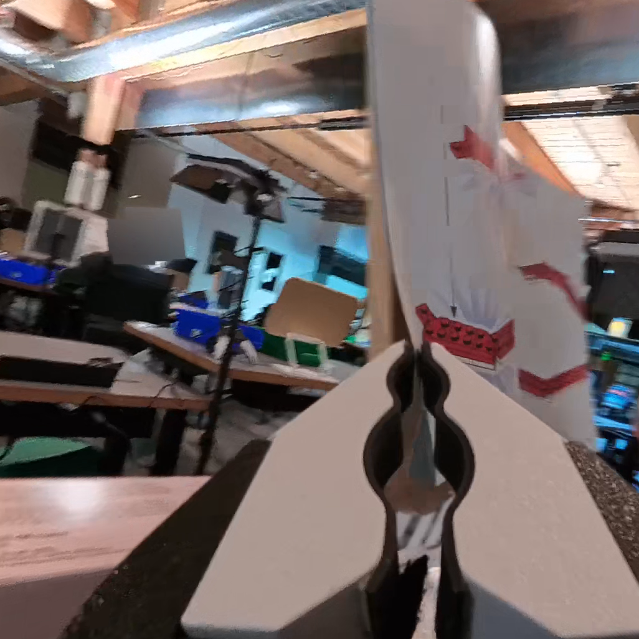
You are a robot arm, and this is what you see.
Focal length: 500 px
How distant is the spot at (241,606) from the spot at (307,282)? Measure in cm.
about 181.3 cm
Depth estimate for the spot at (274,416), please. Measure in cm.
about 455.9 cm
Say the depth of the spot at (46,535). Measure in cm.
about 14.7 cm
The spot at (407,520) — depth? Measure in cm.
about 23.1 cm
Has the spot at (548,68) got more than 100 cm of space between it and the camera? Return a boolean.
true
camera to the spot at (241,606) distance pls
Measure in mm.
about 64 mm
